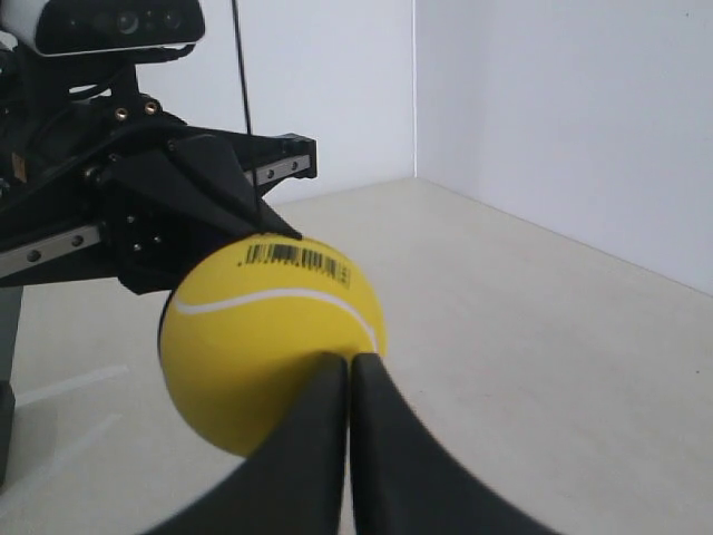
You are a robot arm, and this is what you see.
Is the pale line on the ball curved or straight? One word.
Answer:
Curved
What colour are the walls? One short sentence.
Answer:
The walls are white.
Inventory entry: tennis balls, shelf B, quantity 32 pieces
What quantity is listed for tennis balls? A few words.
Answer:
32 pieces
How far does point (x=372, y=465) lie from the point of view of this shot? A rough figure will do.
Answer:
Somewhere near 8 centimeters.
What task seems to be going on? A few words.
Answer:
Gripping a ball
